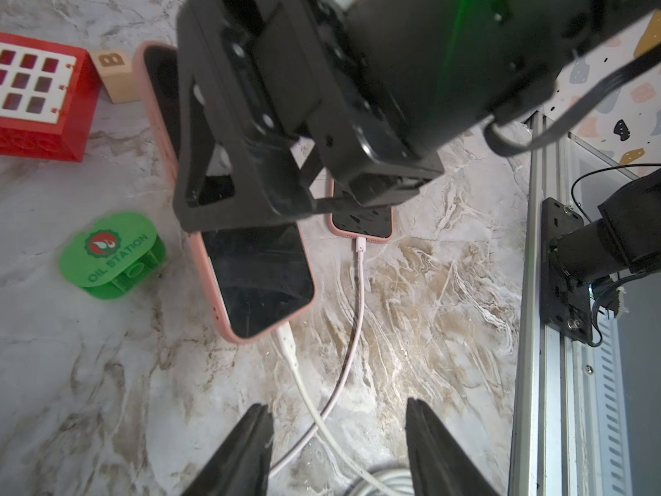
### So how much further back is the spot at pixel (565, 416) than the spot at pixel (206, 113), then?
about 0.199 meters

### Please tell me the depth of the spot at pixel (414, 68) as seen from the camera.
about 0.084 meters

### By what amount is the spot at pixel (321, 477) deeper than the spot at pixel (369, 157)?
about 0.134 meters

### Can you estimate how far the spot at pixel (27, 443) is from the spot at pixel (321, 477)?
about 0.192 meters

